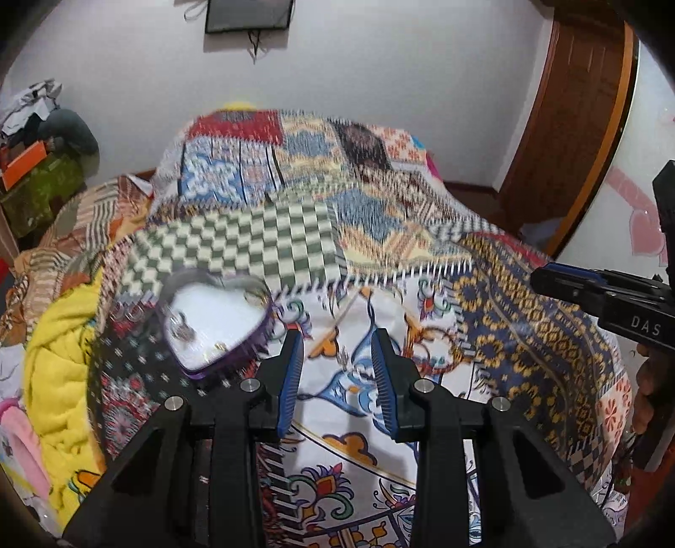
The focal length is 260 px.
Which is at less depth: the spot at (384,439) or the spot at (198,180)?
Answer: spot at (384,439)
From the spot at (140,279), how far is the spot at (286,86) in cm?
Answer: 128.3
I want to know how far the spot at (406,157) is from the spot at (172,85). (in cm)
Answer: 118.0
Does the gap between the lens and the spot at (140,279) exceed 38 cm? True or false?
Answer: false
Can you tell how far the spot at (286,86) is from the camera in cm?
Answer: 105.8
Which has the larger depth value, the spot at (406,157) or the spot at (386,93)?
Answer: spot at (386,93)
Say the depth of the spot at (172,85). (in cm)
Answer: 82.9
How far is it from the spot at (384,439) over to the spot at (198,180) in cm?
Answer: 47.0
